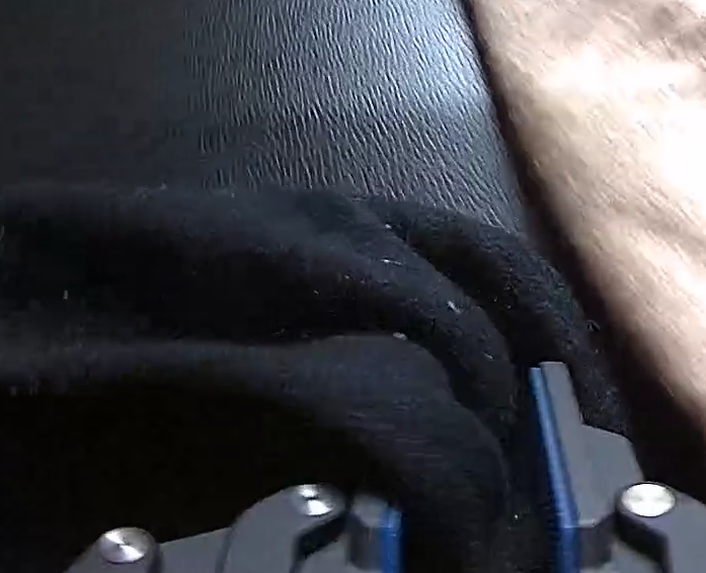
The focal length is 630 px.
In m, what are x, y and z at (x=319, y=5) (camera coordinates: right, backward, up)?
(-0.014, -0.195, 0.092)

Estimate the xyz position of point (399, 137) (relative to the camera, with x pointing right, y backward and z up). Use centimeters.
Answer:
(1.2, -16.7, 4.0)

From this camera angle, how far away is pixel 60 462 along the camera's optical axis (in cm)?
13.7

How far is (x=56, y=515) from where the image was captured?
0.457 ft

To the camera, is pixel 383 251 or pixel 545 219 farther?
pixel 545 219

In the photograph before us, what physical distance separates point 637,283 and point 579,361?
20 mm

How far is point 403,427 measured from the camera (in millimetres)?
94

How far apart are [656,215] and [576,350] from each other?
34 mm

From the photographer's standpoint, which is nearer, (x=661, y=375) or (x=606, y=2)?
(x=661, y=375)

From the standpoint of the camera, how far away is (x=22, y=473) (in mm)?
140

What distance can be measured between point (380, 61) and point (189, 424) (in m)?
0.12

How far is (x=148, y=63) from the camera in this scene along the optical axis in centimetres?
20.3

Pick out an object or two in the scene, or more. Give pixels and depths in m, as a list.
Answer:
- black knit [120, 316]: 0.126 m

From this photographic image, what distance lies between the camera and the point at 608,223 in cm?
12.3

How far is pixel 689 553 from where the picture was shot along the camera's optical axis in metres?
0.07

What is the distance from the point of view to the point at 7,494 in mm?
142
